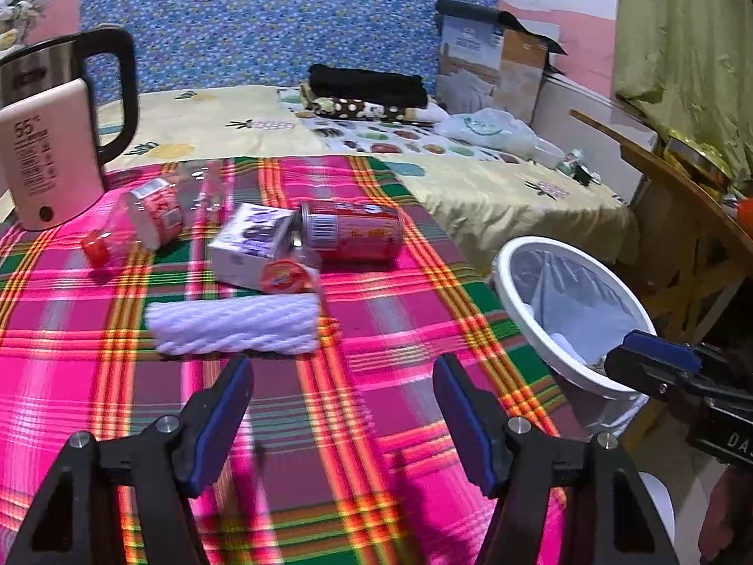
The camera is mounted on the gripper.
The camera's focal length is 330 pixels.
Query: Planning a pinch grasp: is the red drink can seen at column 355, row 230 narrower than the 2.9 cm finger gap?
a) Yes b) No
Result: b)
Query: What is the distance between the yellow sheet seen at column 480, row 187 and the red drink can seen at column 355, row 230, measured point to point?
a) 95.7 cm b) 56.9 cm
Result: b)
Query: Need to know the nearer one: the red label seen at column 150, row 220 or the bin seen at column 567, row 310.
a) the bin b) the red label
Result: b)
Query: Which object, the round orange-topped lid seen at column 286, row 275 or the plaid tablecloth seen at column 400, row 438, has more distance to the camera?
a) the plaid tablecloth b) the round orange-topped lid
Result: b)
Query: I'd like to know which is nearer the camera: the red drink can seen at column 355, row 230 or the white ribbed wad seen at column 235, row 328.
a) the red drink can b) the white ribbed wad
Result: b)
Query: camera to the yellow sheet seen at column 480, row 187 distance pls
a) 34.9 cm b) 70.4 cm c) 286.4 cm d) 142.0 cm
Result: b)
